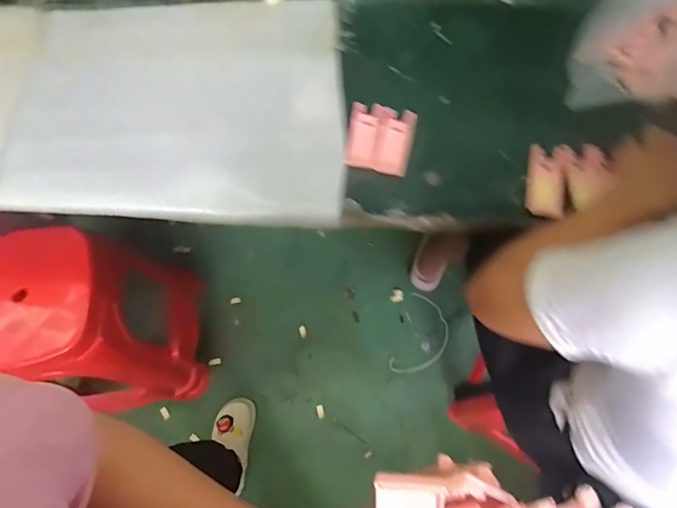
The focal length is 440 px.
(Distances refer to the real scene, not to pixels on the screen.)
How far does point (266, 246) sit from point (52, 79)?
28.55 inches

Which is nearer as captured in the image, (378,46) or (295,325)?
(378,46)

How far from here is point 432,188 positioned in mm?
609

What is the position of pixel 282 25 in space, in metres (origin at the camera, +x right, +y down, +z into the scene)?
(-0.085, -0.346, 0.671)

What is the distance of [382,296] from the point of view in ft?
4.290

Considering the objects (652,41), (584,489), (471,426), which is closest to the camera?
(584,489)

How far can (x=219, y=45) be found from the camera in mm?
686

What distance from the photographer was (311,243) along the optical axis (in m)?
1.324

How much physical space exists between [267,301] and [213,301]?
15.7cm

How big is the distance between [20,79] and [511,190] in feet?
2.425

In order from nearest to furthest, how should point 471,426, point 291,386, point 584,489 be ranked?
point 584,489 → point 471,426 → point 291,386

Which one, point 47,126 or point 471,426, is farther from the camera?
point 471,426

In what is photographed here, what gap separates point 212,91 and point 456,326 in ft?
2.925

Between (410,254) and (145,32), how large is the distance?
34.56 inches

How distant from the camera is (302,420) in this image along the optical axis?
47.47 inches

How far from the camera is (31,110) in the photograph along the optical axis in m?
0.659

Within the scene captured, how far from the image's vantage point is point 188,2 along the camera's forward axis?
2.303 ft

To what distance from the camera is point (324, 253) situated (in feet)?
4.348

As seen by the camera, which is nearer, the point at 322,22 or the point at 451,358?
the point at 322,22

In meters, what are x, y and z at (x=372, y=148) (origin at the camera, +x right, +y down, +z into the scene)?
(0.048, -0.149, 0.631)

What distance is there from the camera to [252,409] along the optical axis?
47.28 inches

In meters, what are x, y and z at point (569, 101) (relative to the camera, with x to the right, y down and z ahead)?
(0.333, -0.220, 0.638)

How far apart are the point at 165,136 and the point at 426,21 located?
0.449 meters
